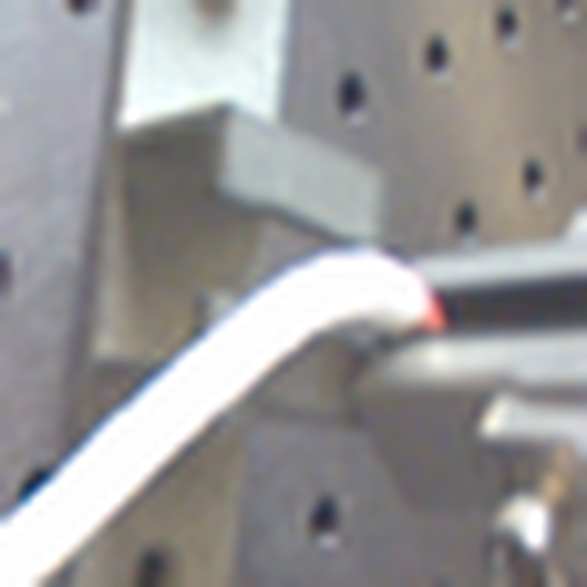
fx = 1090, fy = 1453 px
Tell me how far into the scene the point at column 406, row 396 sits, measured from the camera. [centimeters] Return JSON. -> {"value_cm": 12.7}
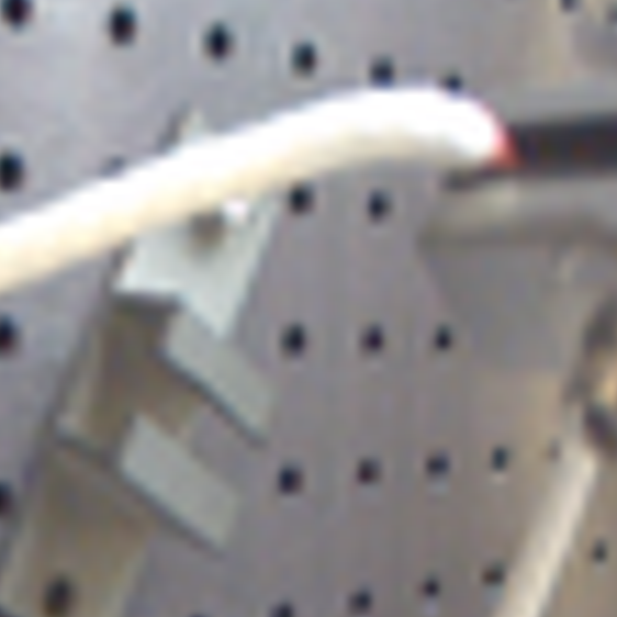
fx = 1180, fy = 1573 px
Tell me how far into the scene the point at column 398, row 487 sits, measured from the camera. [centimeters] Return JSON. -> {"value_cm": 29.4}
